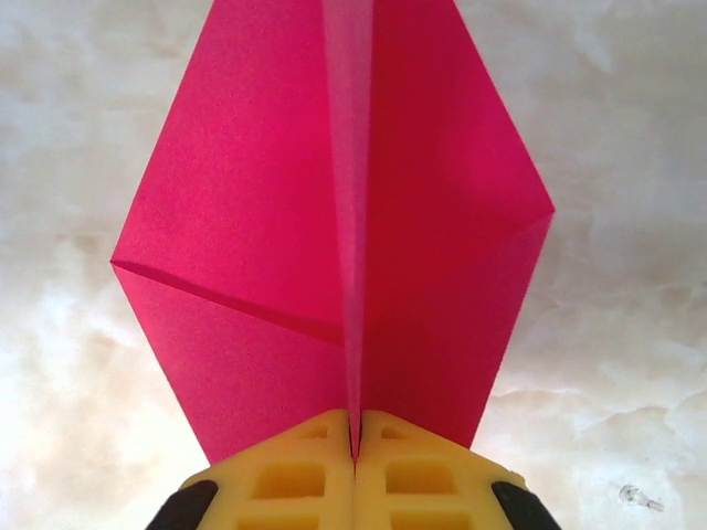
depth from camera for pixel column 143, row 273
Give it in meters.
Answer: I'd estimate 0.091 meters.
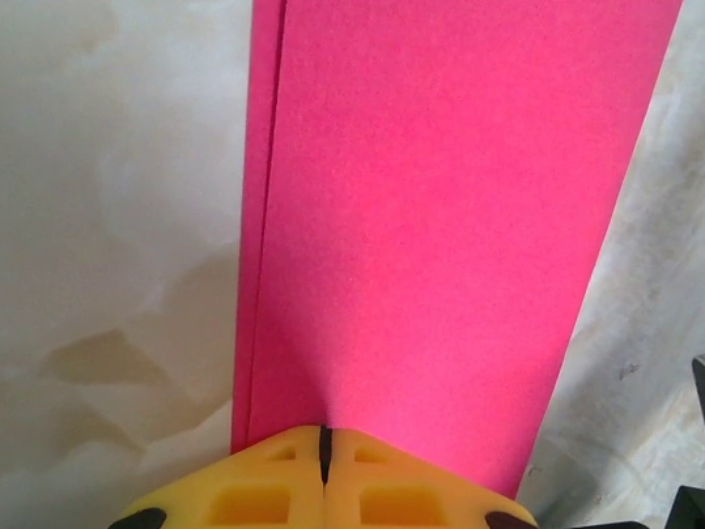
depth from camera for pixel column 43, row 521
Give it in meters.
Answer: I'd estimate 0.065 meters.
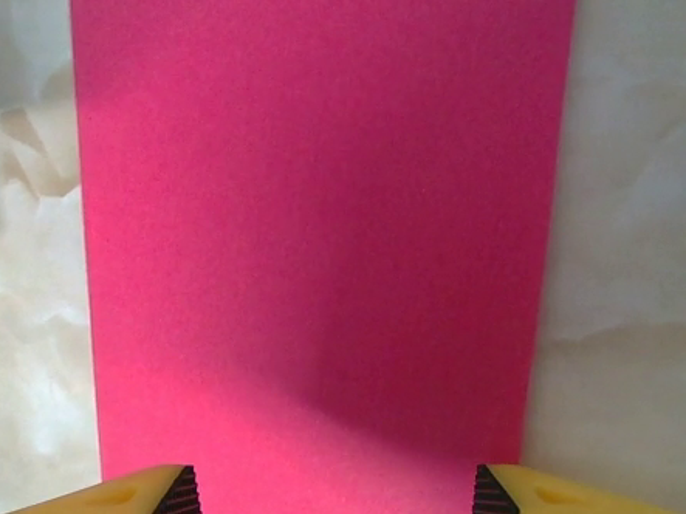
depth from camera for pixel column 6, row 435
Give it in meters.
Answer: I'd estimate 0.159 meters.
